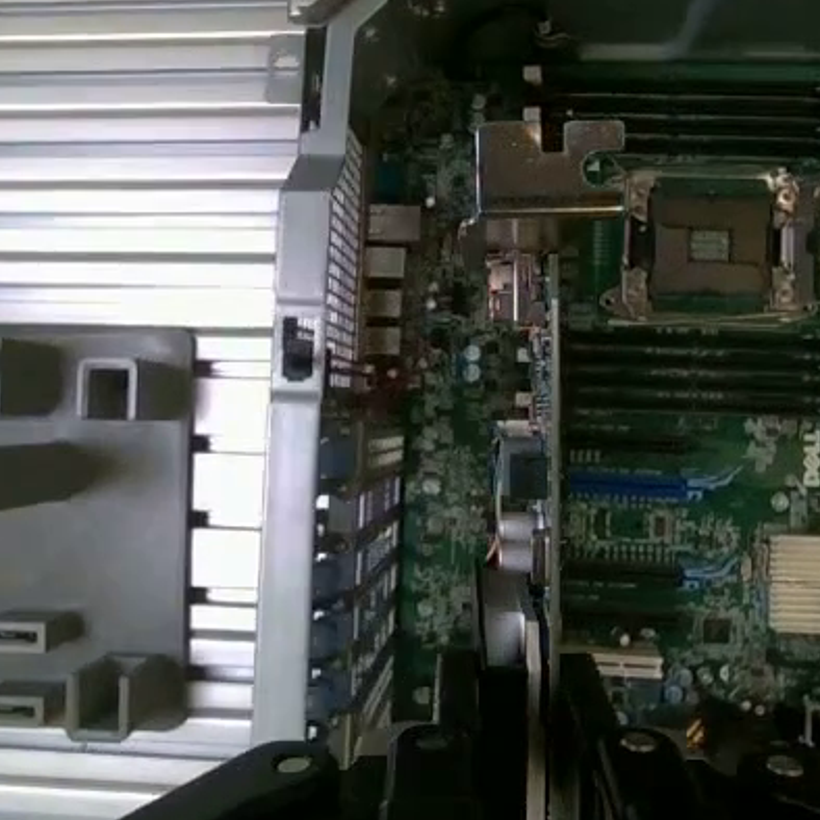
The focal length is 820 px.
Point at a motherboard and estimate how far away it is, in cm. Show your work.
Position in the image: (793, 300)
Edge pixels: (694, 67), (698, 702)
Size in pixels = sqrt((698 - 694)**2 + (702 - 67)**2) = 635 px
Actual size ~ 30.2 cm
Distance = focal length * actual size / size in pixels = 820 * 30.2 / 635 = 39.0 cm
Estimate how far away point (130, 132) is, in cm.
44.5
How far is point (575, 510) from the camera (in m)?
0.390
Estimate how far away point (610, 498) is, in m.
0.388
